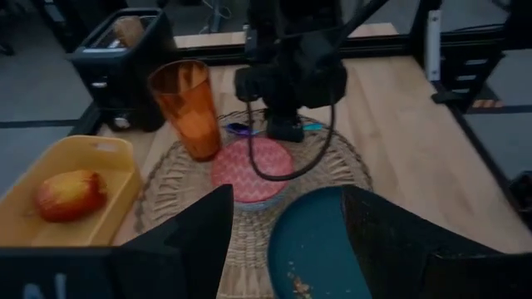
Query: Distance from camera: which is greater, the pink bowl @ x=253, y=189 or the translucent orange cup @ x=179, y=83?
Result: My answer is the translucent orange cup.
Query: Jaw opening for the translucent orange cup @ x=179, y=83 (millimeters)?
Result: My estimate is 74 mm.
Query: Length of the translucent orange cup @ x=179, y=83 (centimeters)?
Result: My estimate is 16 cm.
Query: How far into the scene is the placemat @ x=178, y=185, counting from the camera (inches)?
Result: Maybe 18 in.
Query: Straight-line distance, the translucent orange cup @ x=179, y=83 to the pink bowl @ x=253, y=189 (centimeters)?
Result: Around 21 cm.
